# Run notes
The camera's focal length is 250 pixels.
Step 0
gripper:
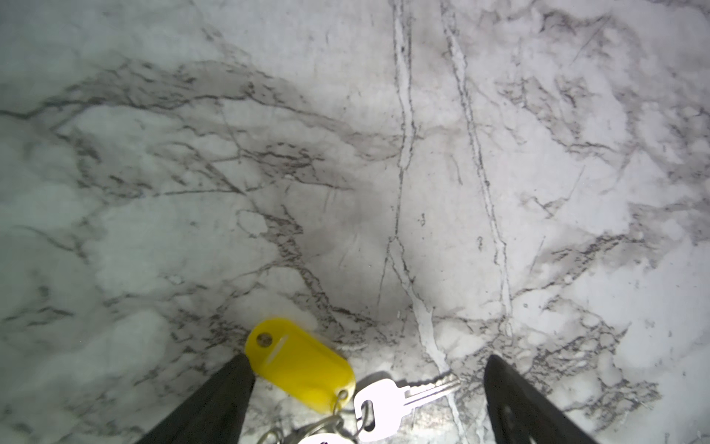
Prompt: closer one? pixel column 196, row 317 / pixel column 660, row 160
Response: pixel column 196, row 317

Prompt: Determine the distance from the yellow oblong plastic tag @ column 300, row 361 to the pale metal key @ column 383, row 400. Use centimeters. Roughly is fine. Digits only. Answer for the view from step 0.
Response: 4

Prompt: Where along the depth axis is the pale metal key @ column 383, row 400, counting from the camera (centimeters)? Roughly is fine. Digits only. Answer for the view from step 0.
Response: 11

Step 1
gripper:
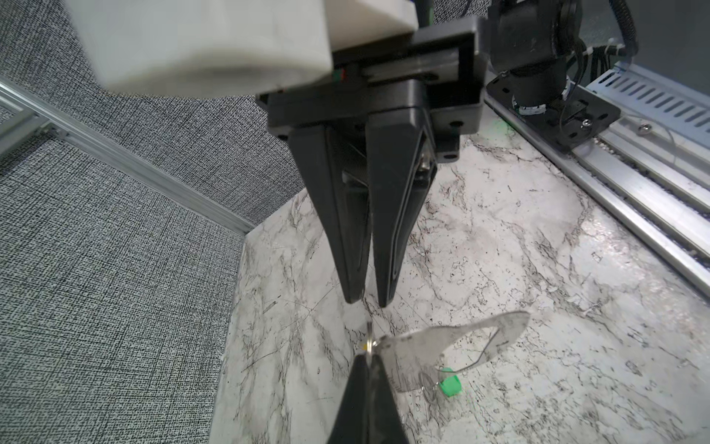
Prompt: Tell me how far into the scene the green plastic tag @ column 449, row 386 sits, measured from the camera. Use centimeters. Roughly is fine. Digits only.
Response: 27

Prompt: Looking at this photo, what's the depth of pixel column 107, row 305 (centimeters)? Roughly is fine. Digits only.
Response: 48

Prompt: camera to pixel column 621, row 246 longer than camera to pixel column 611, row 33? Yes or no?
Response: No

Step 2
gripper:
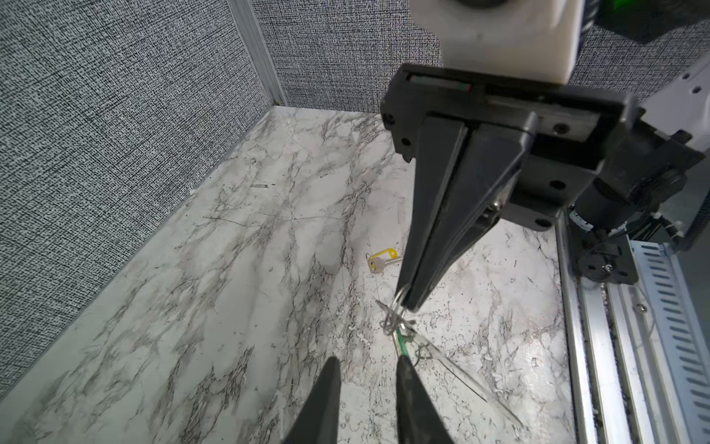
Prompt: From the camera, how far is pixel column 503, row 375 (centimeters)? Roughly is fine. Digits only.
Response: 29

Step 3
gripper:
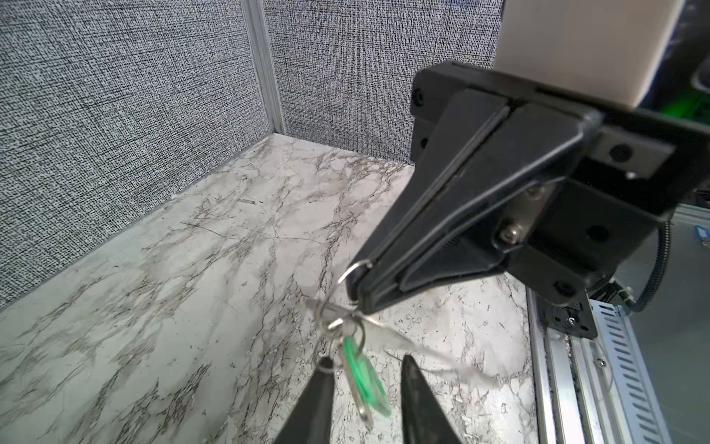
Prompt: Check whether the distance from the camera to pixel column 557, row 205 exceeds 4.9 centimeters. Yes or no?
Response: Yes

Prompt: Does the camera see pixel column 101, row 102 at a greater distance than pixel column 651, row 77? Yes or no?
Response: Yes

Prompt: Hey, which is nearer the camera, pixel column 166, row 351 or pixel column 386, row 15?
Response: pixel column 166, row 351

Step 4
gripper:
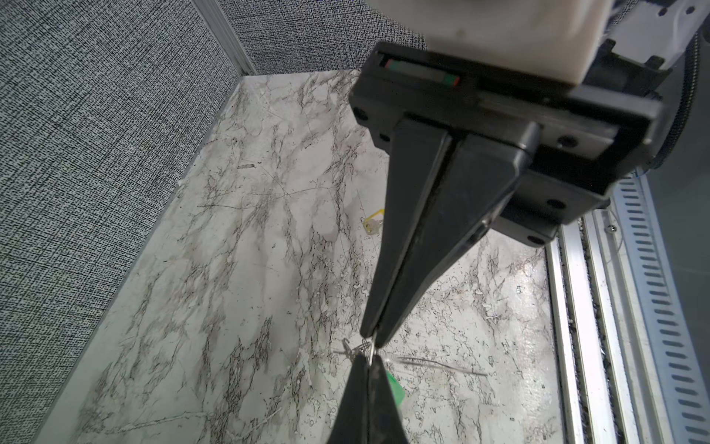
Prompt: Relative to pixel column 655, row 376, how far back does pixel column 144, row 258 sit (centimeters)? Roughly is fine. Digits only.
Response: 21

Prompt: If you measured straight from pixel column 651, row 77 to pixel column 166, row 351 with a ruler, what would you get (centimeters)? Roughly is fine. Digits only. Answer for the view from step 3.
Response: 46

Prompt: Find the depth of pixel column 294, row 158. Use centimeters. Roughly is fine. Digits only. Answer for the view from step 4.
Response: 52

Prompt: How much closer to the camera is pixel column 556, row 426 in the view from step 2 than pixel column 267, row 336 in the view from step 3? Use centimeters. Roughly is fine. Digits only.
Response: 8

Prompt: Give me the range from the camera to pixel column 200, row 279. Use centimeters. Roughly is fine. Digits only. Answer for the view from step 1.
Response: 64

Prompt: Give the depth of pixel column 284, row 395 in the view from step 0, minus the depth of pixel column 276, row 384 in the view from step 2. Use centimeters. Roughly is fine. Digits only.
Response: -21

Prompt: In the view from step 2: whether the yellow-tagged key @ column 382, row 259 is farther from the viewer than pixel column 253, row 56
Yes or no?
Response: No

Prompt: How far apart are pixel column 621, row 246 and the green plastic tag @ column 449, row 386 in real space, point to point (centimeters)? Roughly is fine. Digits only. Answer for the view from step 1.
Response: 22

